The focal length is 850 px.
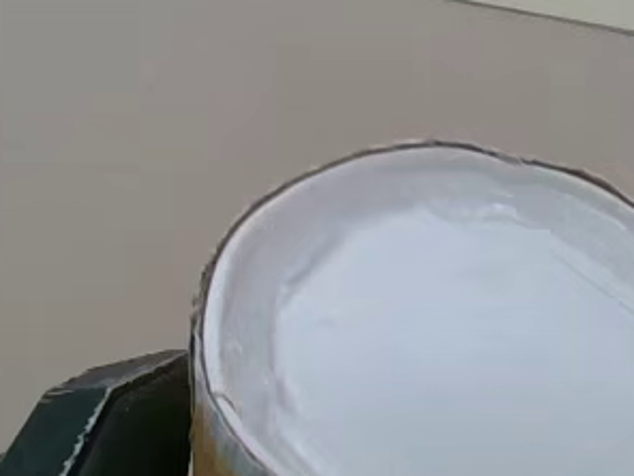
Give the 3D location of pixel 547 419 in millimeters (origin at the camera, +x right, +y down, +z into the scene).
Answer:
(21, 17, 76)

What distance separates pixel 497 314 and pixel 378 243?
15 millimetres

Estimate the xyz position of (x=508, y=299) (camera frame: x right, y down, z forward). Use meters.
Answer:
(0.020, 0.006, 0.087)

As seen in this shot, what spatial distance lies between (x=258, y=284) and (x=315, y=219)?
0.44 inches

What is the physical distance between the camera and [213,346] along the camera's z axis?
0.080 m

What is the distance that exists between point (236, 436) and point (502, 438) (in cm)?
2.4

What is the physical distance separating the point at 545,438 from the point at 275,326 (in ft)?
0.091

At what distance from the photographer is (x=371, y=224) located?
93mm

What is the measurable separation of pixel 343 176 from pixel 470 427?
3.5 cm

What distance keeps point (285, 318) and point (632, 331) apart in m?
0.035

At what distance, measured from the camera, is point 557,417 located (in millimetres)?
76

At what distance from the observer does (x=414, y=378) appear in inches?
3.14

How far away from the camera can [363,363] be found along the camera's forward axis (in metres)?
0.080

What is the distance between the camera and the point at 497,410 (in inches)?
3.03

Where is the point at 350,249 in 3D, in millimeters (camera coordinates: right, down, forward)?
(4, 1, 91)

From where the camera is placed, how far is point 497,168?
0.099 meters

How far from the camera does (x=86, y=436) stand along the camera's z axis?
7.1cm

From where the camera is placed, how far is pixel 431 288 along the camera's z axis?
87 millimetres
